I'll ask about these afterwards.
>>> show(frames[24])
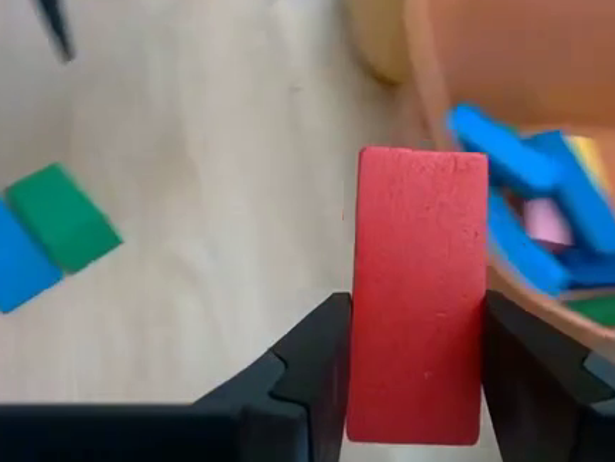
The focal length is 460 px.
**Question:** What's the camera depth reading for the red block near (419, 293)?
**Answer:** 93 mm

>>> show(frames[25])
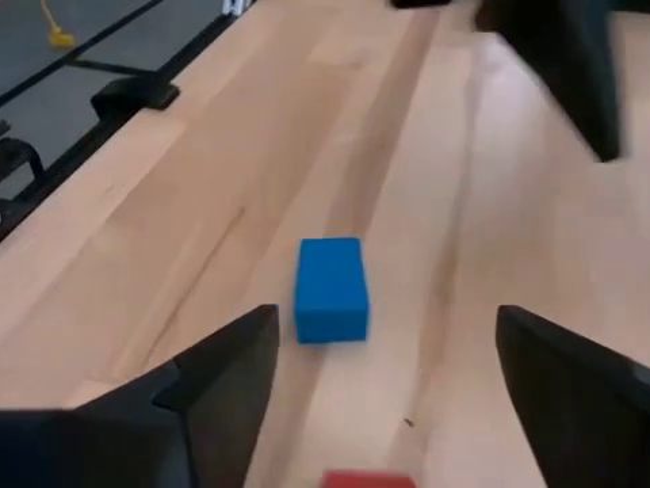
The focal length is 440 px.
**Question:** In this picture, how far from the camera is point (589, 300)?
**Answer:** 195 mm

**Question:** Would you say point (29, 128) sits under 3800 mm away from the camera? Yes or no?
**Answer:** yes

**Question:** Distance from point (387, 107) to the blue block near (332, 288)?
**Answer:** 173 mm

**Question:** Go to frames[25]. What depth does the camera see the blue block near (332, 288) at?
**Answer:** 182 mm

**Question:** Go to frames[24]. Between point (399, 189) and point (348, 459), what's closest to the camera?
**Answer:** point (399, 189)

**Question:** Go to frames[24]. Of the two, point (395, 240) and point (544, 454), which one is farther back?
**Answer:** point (395, 240)

